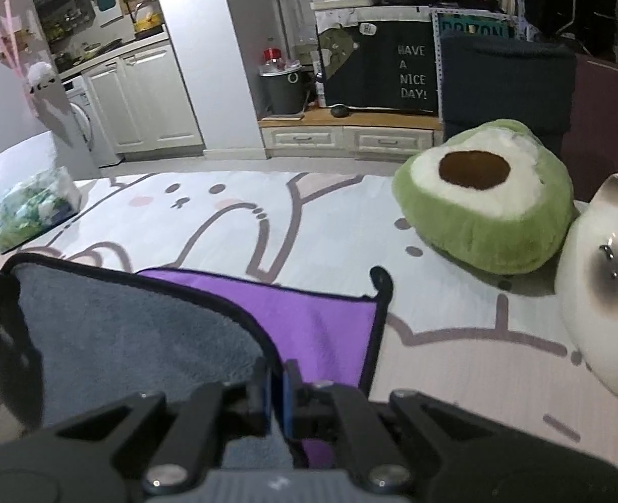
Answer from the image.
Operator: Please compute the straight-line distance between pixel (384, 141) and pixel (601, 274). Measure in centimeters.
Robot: 182.1 centimeters
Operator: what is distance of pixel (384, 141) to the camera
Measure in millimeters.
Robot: 1920 millimeters
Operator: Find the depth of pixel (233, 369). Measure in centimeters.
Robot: 15.1 centimeters
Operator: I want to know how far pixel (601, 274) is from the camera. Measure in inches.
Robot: 8.3 inches
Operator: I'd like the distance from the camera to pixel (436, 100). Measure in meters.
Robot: 1.739 meters
